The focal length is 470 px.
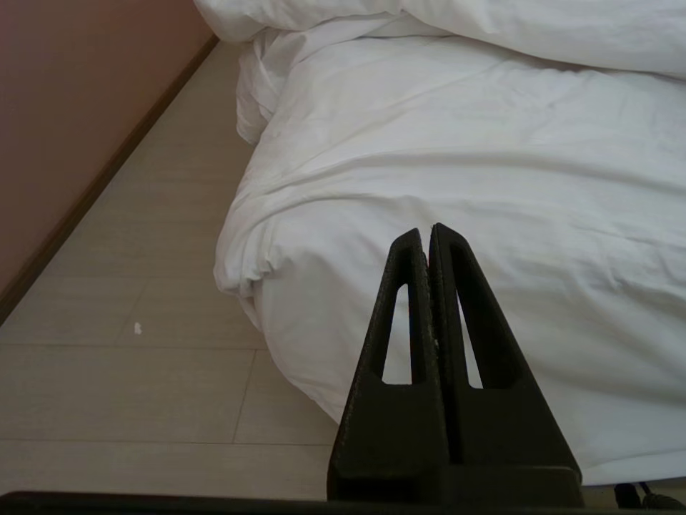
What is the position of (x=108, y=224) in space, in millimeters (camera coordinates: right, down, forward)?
(-609, -85, 1276)

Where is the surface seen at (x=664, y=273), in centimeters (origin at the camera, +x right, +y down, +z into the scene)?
(25.2, 1.3, 34.4)

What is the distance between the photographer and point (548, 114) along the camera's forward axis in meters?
0.44

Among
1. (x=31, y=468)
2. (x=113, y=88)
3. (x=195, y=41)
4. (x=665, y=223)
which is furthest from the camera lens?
(x=195, y=41)

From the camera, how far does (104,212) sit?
1.31m

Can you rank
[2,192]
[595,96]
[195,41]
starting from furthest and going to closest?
[195,41] > [2,192] > [595,96]

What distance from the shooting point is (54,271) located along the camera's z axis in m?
1.19

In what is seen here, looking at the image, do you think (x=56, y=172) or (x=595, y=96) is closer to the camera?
(x=595, y=96)

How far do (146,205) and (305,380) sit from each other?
1.01 meters

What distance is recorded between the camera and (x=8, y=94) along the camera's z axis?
1116mm

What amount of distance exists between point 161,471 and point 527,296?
2.431 feet

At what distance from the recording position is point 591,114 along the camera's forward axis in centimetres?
44.6

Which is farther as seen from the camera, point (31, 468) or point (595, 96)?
point (31, 468)

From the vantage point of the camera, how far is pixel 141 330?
3.423 ft

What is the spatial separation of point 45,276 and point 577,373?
120.8 centimetres

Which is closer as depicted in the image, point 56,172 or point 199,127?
point 56,172

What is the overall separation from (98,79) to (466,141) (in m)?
1.37

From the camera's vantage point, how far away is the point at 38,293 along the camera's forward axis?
114.6cm

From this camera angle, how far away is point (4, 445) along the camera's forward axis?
0.91 meters

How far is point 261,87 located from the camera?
74.4 cm

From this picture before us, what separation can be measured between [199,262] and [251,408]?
1.360 feet

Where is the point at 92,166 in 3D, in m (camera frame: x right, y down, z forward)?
(-0.712, -0.260, 1.399)

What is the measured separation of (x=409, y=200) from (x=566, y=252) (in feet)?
0.43
